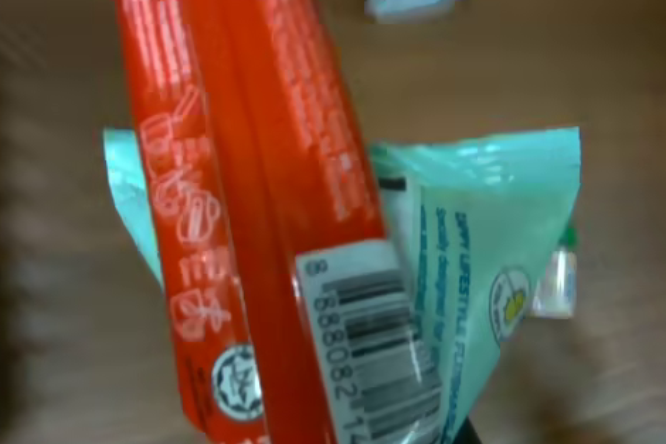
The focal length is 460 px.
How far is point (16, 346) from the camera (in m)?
0.324
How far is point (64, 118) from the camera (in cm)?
35.1
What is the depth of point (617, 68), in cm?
52.5
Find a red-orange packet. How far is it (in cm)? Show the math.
Pixel: (265, 204)
Endpoints: (160, 251), (379, 214)
Size in pixels = sqrt((379 - 160)**2 + (251 - 214)**2) = 222 px
True size ~ 3.1 cm
Depth = focal length * true size / size in pixels = 460 * 3.1 / 222 = 6.4 cm
